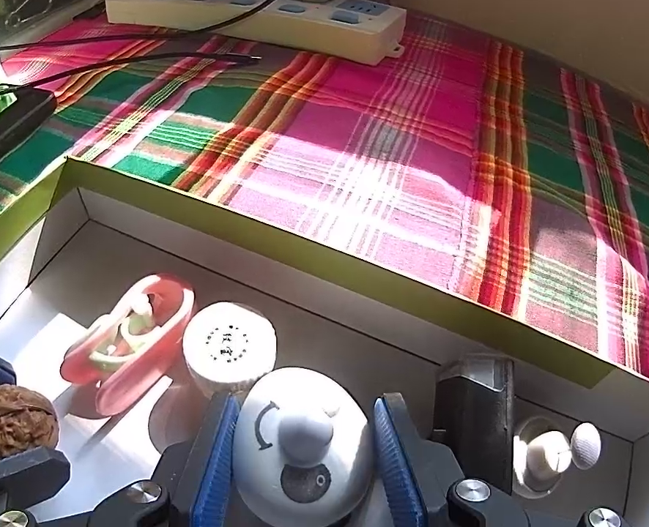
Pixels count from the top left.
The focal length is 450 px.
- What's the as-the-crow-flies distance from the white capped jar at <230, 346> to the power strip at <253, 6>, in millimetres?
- 276 millimetres
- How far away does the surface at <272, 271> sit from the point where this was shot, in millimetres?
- 147 millimetres
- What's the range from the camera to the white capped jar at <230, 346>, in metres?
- 0.123 metres
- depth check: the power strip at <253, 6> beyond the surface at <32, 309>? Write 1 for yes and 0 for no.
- 1
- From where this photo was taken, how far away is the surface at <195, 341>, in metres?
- 0.124 metres
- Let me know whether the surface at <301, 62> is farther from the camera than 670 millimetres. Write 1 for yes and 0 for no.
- 0
